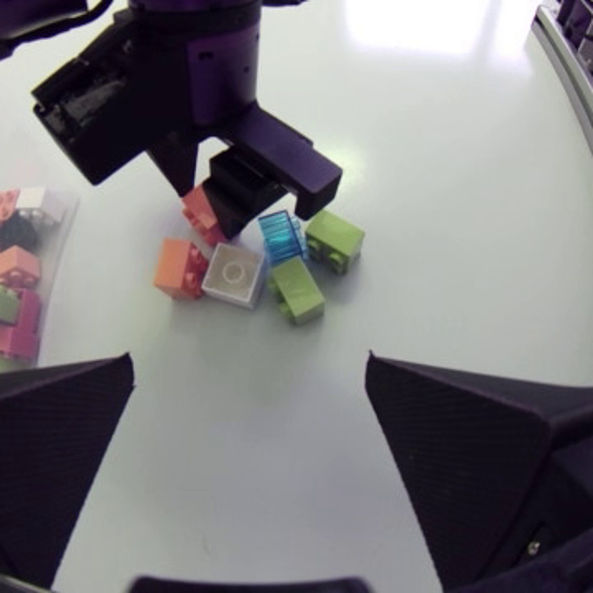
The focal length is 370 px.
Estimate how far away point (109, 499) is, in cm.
21.3
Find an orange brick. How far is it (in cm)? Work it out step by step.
Position in the image: (182, 262)
Edge pixels: (175, 297), (187, 240)
Apparent size = sqrt((187 - 175)^2 + (297 - 240)^2) = 58 px
True size ≈ 3.6 cm
Distance = focal length * true size / apparent size = 370 * 3.6 / 58 = 23.0 cm
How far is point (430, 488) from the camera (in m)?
0.065
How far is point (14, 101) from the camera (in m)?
0.391
